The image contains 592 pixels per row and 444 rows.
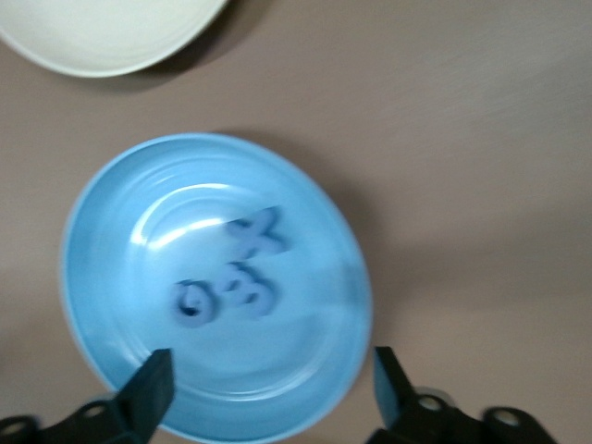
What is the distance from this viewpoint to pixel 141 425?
118mm

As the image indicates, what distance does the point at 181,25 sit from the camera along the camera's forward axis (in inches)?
8.00

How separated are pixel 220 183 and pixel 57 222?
0.139 metres

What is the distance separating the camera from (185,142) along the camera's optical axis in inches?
7.63

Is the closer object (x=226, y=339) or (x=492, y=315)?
(x=492, y=315)

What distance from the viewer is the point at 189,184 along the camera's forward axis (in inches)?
8.37

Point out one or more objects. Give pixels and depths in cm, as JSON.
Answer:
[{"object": "letters", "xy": [243, 277], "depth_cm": 21.7}, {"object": "plate", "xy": [111, 371], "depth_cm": 23.1}]

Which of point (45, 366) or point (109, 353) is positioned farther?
point (45, 366)

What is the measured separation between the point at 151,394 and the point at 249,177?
0.119 m

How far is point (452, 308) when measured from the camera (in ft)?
0.664

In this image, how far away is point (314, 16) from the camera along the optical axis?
19.0cm

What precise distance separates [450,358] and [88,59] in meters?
0.279

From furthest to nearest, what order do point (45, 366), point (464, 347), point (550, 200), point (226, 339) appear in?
point (45, 366), point (226, 339), point (464, 347), point (550, 200)

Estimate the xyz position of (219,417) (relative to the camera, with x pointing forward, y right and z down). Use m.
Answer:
(0.229, -0.051, 0.125)

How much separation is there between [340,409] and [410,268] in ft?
0.345

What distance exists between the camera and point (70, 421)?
0.329ft

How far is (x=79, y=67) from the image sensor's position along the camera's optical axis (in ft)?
0.690

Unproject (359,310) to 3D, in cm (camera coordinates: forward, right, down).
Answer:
(20.4, 3.5, 4.9)
